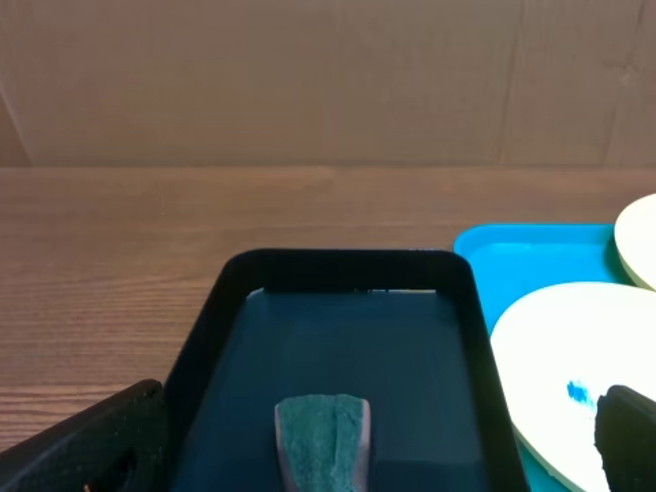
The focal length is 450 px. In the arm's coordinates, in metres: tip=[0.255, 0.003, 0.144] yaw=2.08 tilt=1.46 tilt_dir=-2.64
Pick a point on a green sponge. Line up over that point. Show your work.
Green sponge: pixel (323, 422)
Spot straight below the gripper: below the image
Offset right in the image: about -0.031 m
Offset up in the image: about 0.087 m
Image right, in the arm's axes = (cos(yaw), sin(yaw)) = (cos(2.08), sin(2.08)) = (-0.487, 0.873)
Image up, in the arm's axes = (-sin(yaw), cos(yaw)) = (-0.873, -0.487)
Move = offset right * image right + offset up * image up = -0.031 * (-0.487, 0.873) + 0.087 * (-0.873, -0.487) = (-0.061, -0.069) m
New position = tip + move = (0.255, 0.003) + (-0.061, -0.069) = (0.194, -0.066) m
Length of the move = sqrt((-0.061)^2 + (-0.069)^2) = 0.092 m
Lined up before moving (within 0.02 m)? 0.092 >= 0.02, so no
